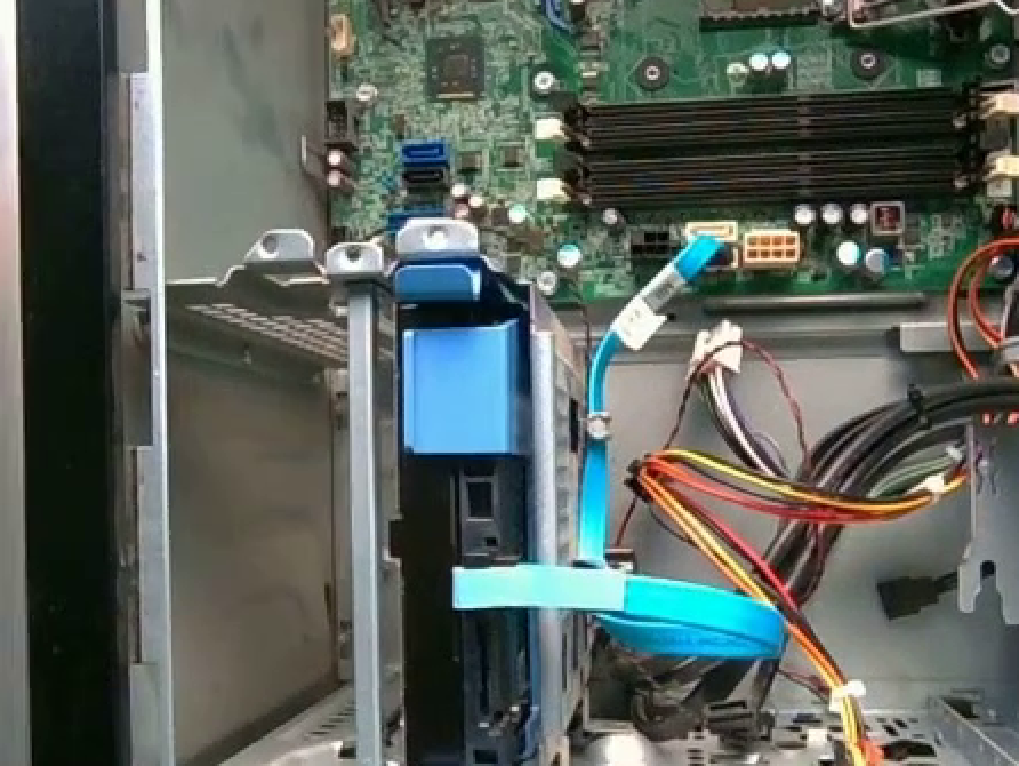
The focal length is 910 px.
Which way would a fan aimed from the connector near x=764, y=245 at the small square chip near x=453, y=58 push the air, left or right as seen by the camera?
left
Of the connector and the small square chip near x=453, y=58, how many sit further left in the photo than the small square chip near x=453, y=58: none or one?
none
